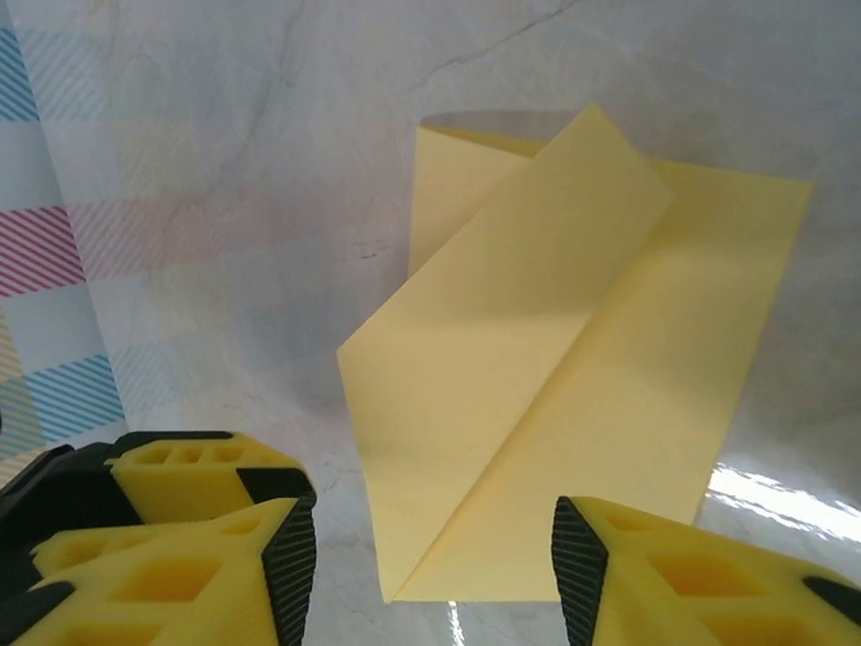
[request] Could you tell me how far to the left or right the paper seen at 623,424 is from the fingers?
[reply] right by 1.7 in
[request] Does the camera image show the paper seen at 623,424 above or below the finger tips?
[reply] above
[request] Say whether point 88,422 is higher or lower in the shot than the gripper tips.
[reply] higher
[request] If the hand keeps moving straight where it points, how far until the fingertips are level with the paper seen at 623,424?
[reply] ~1.2 in
